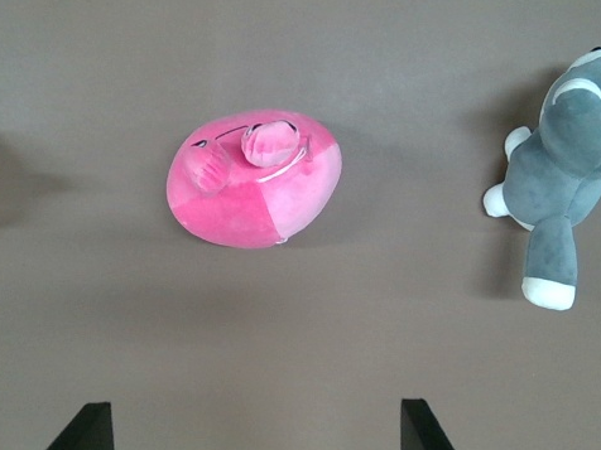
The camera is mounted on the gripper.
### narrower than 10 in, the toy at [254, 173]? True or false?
True.

